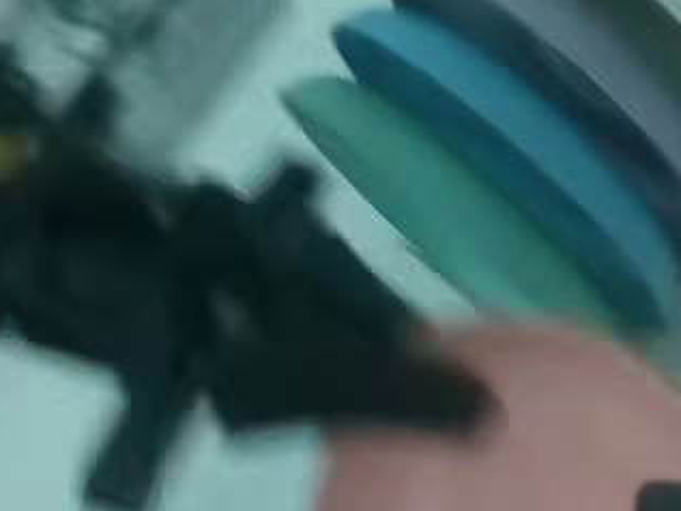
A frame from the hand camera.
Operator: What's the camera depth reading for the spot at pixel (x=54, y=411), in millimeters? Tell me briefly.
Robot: The spot at pixel (x=54, y=411) has a depth from the camera of 909 millimeters.
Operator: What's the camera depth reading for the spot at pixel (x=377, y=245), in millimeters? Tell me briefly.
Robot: The spot at pixel (x=377, y=245) has a depth from the camera of 772 millimeters.
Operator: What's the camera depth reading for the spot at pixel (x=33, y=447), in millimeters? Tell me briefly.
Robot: The spot at pixel (x=33, y=447) has a depth from the camera of 904 millimeters.
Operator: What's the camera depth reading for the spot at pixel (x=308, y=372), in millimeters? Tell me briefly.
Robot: The spot at pixel (x=308, y=372) has a depth from the camera of 397 millimeters.
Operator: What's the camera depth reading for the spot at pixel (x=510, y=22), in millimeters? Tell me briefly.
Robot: The spot at pixel (x=510, y=22) has a depth from the camera of 467 millimeters.
